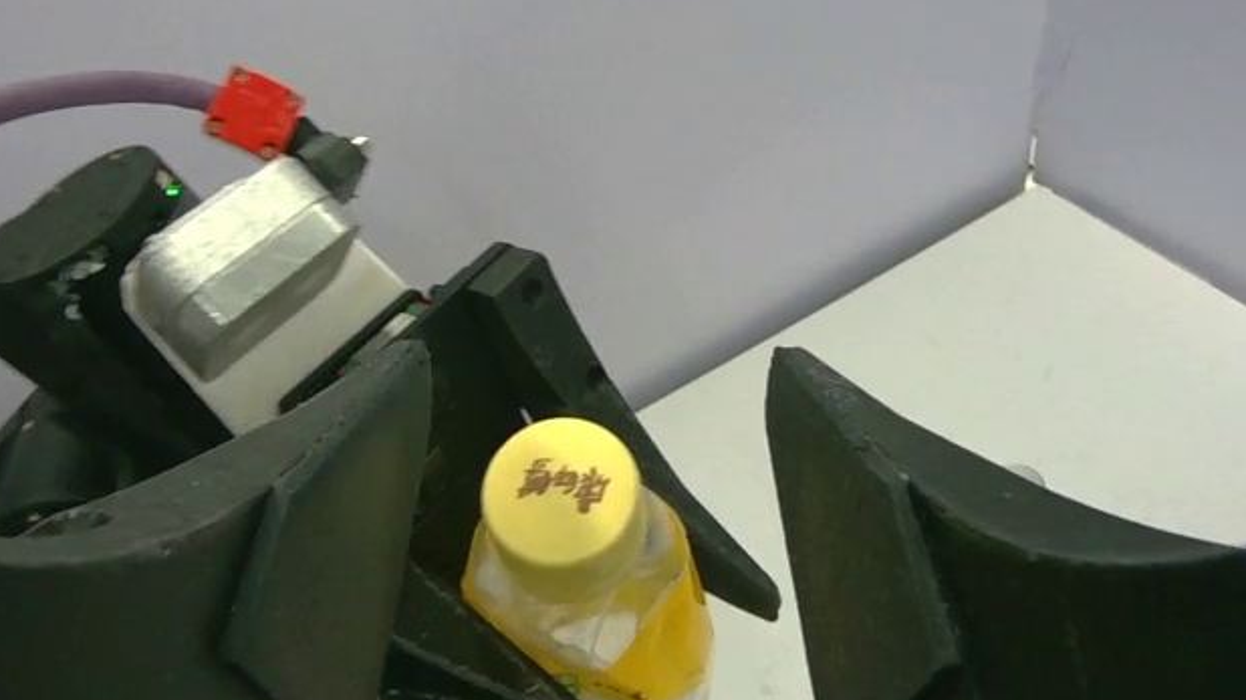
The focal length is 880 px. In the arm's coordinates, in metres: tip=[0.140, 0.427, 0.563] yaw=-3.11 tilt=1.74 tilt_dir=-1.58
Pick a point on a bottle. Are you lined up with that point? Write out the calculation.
Bottle: pixel (579, 586)
Going straight down, the gripper lands at: (658, 535)
Offset right in the picture ≈ -0.011 m
Offset up in the picture ≈ -0.022 m
Picture right, in the arm's axes = (cos(yaw), sin(yaw)) = (cos(-3.11), sin(-3.11)) = (-1.000, -0.032)
Picture up, in the arm's axes = (-sin(yaw), cos(yaw)) = (0.032, -1.000)
Move = offset right × picture right + offset up × picture up = -0.011 × (-1.000, -0.032) + (-0.022) × (0.032, -1.000) = (0.010, 0.022) m
Goal = tip + move = (0.140, 0.427) + (0.010, 0.022) = (0.150, 0.449) m
Distance to move = √(0.010² + 0.022²) = 0.024 m
Lined up (within 0.02 m)? 0.024 ≥ 0.02, so no
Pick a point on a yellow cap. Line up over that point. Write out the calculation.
Yellow cap: pixel (563, 481)
Going straight down, the gripper lands at: (658, 535)
Offset right in the picture ≈ -0.011 m
Offset up in the picture ≈ -0.008 m (measured in the arm's xy plane; from this camera angle, the point appears above the landing spot)
Picture right, in the arm's axes = (cos(yaw), sin(yaw)) = (cos(-3.11), sin(-3.11)) = (-1.000, -0.032)
Picture up, in the arm's axes = (-sin(yaw), cos(yaw)) = (0.032, -1.000)
Move = offset right × picture right + offset up × picture up = -0.011 × (-1.000, -0.032) + (-0.008) × (0.032, -1.000) = (0.011, 0.008) m
Goal = tip + move = (0.140, 0.427) + (0.011, 0.008) = (0.151, 0.435) m
Distance to move = √(0.011² + 0.008²) = 0.014 m
Lined up before the move (within 0.02 m)? 0.014 < 0.02, so yes
